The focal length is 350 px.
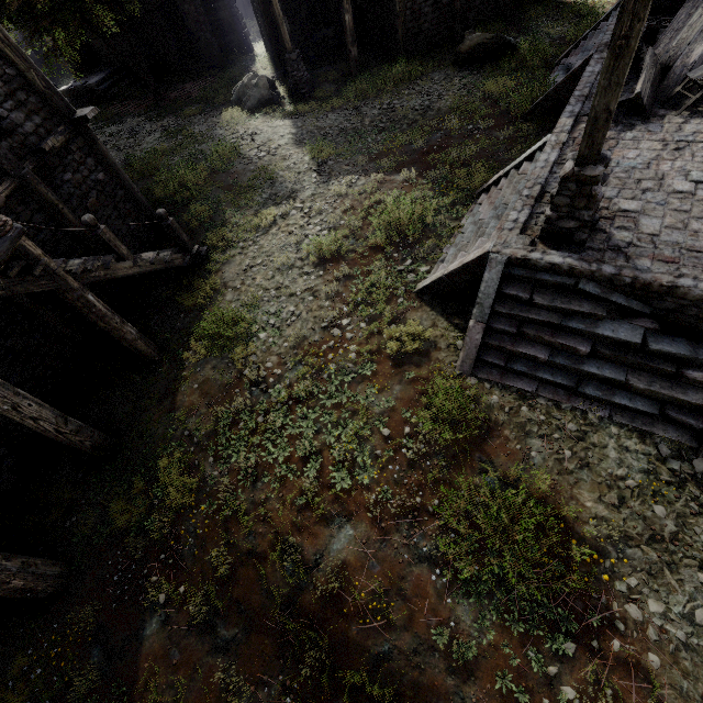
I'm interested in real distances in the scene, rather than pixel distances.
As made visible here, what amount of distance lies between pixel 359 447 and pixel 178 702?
457 cm

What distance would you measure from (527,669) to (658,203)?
740cm

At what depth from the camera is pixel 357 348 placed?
7652mm

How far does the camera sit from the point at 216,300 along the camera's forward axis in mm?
9719

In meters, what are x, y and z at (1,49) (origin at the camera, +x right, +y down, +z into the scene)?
(-7.83, -6.75, 7.86)

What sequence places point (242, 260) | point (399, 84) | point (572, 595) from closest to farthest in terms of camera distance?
point (572, 595)
point (242, 260)
point (399, 84)

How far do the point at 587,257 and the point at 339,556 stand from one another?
6164mm

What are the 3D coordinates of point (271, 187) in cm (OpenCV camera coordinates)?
(-282, -581, 1245)

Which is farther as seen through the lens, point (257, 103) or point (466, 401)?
point (257, 103)

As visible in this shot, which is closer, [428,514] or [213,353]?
[428,514]

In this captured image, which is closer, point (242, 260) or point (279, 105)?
point (242, 260)

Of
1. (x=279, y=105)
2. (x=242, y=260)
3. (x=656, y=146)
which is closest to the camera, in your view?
(x=656, y=146)

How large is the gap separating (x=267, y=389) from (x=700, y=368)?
743 cm

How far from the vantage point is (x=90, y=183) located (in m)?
9.67

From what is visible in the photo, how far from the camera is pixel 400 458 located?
615 cm

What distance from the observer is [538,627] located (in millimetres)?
4508

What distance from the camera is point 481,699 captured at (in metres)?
4.38

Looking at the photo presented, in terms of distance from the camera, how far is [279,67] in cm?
1889

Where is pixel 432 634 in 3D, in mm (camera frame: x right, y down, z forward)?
(1099, 3851, 4785)

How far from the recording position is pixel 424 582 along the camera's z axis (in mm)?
5078

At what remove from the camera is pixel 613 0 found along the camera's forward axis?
14.7m

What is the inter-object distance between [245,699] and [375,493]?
3.43 meters

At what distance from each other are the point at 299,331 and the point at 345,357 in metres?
1.41
